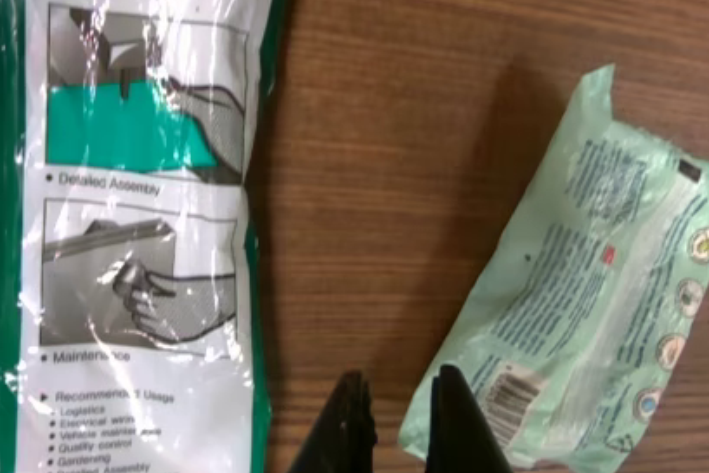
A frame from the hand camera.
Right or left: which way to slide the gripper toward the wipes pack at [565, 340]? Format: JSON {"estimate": "right"}
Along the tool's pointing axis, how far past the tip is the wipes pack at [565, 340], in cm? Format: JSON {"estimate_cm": 6.4}
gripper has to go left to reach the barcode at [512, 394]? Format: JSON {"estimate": false}
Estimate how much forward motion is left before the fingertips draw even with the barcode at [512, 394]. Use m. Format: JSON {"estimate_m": 0.058}
